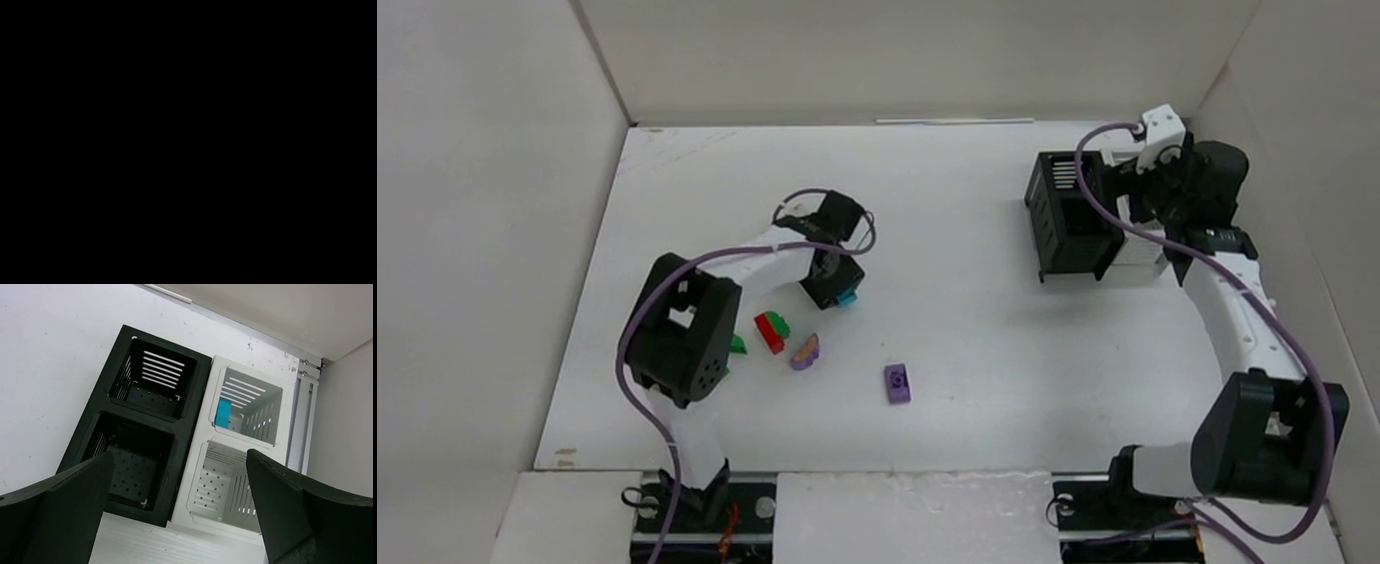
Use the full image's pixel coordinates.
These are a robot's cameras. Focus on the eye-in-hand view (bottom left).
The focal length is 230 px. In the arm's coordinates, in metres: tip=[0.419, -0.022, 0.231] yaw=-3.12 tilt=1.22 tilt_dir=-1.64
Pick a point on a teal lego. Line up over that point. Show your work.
Teal lego: at (223, 413)
Spot straight below the gripper: (164, 472)
Offset right in the image ≈ 0.091 m
Offset up in the image ≈ 0.095 m
Image right, in the arm's axes = (cos(yaw), sin(yaw)) = (cos(-3.12), sin(-3.12)) = (-1.000, -0.022)
Image up, in the arm's axes = (-sin(yaw), cos(yaw)) = (0.022, -1.000)
Move = offset right × image right + offset up × image up = 0.091 × (-1.000, -0.022) + 0.095 × (0.022, -1.000) = (-0.089, -0.097) m
New position = tip + move = (0.419, -0.022) + (-0.089, -0.097) = (0.330, -0.119) m
Length of the move = √((-0.089)² + (-0.097)²) = 0.132 m
Lined up to begin with (within 0.02 m)? 0.132 ≥ 0.02, so no
